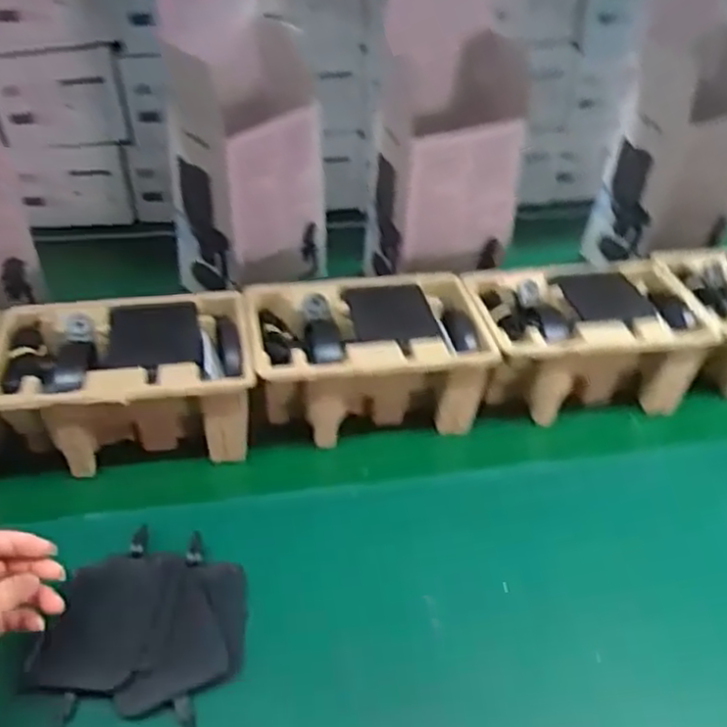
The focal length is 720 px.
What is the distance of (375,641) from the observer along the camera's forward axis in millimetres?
768

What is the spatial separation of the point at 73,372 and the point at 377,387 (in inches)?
10.76

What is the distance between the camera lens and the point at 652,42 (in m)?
0.94

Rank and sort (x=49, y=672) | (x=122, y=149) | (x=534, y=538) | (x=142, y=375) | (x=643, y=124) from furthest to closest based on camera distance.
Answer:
(x=122, y=149) → (x=643, y=124) → (x=534, y=538) → (x=142, y=375) → (x=49, y=672)

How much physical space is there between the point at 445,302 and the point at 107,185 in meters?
0.54

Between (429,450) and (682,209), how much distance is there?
0.45 meters

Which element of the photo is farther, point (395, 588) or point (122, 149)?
point (122, 149)

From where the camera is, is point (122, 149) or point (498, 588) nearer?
point (498, 588)

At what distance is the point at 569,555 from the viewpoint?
2.344ft

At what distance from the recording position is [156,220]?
40.72 inches

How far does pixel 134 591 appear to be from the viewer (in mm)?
550

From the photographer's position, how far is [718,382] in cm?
76.0

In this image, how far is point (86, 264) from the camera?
1.00 meters

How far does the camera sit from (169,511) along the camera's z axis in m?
0.64

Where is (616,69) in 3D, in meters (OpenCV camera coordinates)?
(0.341, -0.396, 0.975)

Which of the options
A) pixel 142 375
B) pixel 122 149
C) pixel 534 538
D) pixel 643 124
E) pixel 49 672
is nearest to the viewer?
pixel 49 672

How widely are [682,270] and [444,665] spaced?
48.9 cm

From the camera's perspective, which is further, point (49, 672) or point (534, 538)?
point (534, 538)

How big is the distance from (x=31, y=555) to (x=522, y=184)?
0.88m

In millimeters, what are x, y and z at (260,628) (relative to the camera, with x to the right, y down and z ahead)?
(-108, 277, 756)

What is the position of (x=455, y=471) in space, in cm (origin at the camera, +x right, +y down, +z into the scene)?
(8.7, 10.3, 68.8)

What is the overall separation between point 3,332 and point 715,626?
717mm

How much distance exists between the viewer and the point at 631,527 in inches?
27.62
